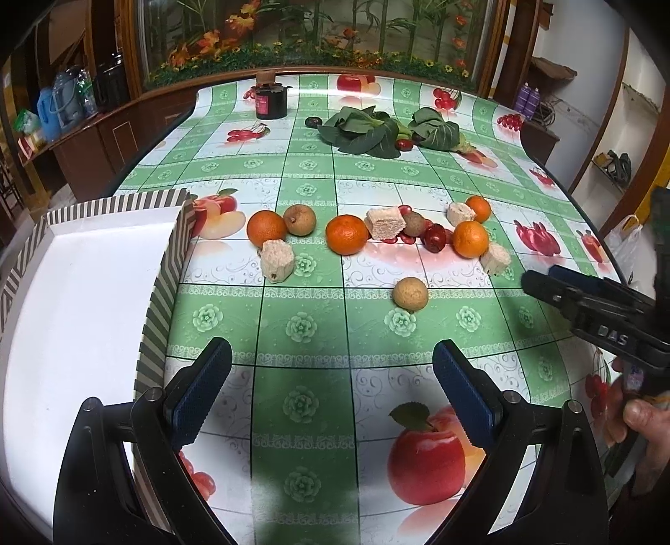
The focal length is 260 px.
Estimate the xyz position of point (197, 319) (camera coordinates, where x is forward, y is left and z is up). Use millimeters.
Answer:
(163, 95, -32)

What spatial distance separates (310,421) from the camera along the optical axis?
0.424 ft

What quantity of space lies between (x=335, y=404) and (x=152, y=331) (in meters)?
0.12

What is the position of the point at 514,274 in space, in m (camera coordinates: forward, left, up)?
(0.212, -0.183, -0.001)

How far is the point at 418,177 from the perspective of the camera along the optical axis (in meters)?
0.29

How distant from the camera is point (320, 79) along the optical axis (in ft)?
1.37

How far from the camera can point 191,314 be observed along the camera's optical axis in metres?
0.17

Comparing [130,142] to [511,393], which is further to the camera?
[130,142]

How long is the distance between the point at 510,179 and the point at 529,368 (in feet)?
1.10

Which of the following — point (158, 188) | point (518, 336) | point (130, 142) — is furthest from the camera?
point (130, 142)

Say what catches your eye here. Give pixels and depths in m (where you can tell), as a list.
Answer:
- striped white box (83, 294)
- fruit-print tablecloth (310, 319): 0.172 m
- black jar (271, 101): 0.357 m
- kiwi (414, 223): 0.211 m

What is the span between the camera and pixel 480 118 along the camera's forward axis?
1.472ft

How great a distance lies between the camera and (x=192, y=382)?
75 mm

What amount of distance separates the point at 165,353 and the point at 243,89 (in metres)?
0.53

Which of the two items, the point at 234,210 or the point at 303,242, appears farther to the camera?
the point at 234,210

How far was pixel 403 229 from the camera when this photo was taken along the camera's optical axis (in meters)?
0.22

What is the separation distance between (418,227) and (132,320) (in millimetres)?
245

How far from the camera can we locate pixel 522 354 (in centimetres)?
16.0
